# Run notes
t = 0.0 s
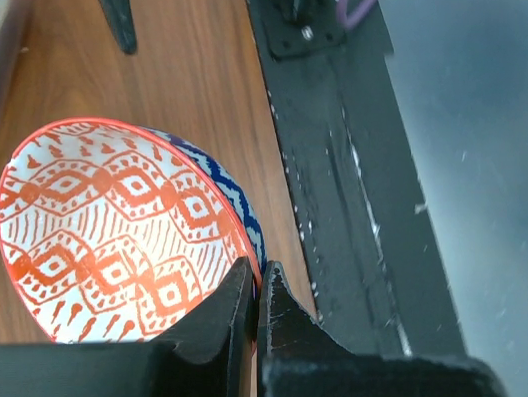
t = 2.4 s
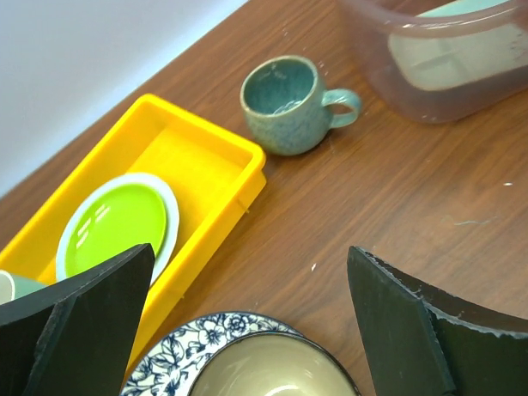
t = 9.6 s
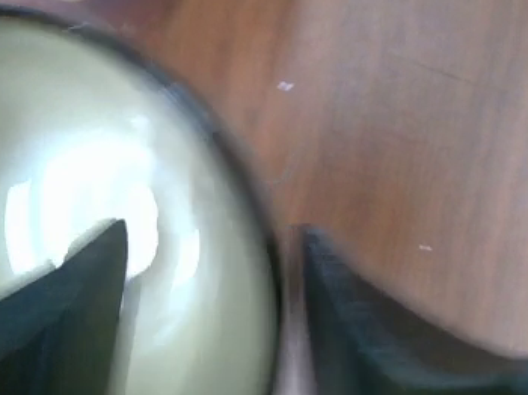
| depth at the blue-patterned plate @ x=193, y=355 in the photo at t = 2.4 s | 0.31 meters |
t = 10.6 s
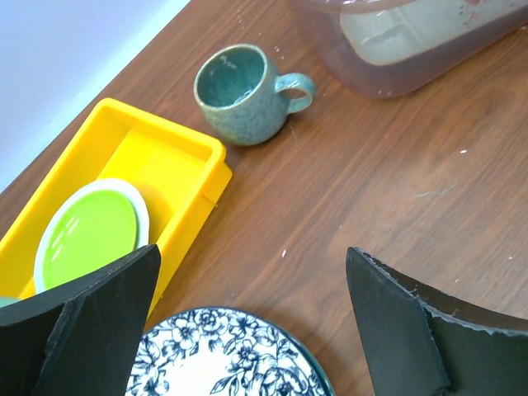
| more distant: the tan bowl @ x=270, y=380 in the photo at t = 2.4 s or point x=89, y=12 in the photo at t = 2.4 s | Point x=89, y=12 in the photo at t = 2.4 s |
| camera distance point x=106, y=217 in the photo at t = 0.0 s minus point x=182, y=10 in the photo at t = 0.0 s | -0.19 meters |
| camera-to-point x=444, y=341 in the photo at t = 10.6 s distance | 0.07 meters |
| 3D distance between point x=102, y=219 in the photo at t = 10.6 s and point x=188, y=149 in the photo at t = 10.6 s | 0.14 meters |
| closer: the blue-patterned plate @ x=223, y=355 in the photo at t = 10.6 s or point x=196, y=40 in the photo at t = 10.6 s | The blue-patterned plate @ x=223, y=355 in the photo at t = 10.6 s |
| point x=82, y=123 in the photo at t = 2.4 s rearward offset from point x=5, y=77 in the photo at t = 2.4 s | 0.10 meters |
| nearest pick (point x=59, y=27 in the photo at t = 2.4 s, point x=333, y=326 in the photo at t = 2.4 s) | Point x=333, y=326 in the photo at t = 2.4 s |
